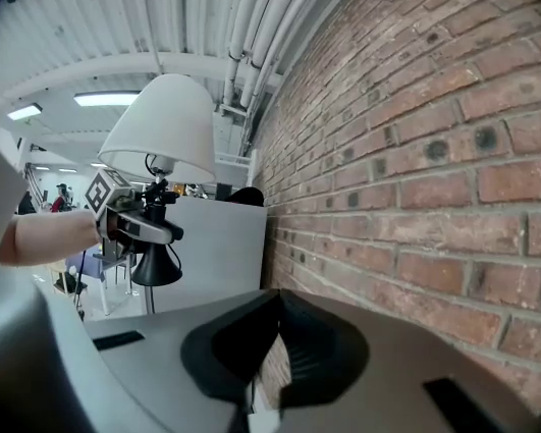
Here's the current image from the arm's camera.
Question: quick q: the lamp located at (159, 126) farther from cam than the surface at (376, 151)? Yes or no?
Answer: No

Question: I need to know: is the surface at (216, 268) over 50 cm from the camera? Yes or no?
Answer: Yes

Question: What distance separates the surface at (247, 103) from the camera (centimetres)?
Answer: 122.1 cm, roughly.

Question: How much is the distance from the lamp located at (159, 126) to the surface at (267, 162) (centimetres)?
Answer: ~100.0 cm

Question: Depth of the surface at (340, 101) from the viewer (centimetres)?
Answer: Approximately 37.3 cm.

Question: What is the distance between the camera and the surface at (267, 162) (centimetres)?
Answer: Somewhere near 111.4 cm.

